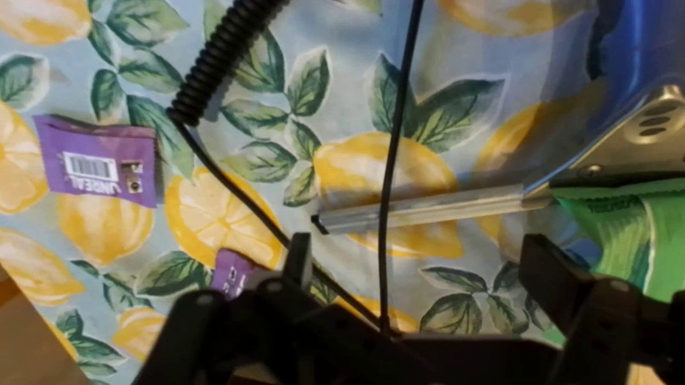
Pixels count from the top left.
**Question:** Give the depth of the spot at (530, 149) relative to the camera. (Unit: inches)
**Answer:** roughly 6.9 in

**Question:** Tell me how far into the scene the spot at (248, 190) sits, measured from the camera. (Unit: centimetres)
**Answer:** roughly 22.0 cm

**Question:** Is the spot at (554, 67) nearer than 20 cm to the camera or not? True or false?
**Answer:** true

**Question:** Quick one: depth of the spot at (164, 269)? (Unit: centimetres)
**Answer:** roughly 25.8 cm

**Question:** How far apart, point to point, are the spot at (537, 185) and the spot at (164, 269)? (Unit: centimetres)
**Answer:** roughly 22.6 cm

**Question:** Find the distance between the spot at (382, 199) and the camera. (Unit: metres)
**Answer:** roughly 0.194 m

